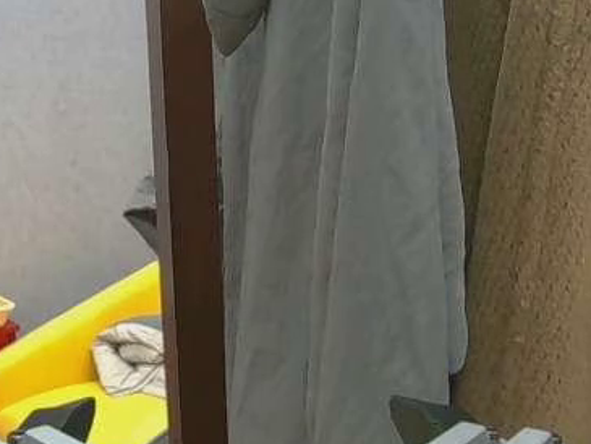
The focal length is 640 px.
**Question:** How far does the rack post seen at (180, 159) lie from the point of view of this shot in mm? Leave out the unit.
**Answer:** 412

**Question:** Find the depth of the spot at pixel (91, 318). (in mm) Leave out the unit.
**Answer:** 1734

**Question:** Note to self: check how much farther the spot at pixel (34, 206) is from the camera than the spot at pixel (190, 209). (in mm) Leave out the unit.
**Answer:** 1530

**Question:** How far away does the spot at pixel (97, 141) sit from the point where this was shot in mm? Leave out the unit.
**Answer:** 2106

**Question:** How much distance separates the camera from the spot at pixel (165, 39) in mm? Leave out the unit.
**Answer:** 407

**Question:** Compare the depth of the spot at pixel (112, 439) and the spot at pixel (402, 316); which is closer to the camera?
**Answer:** spot at pixel (402, 316)

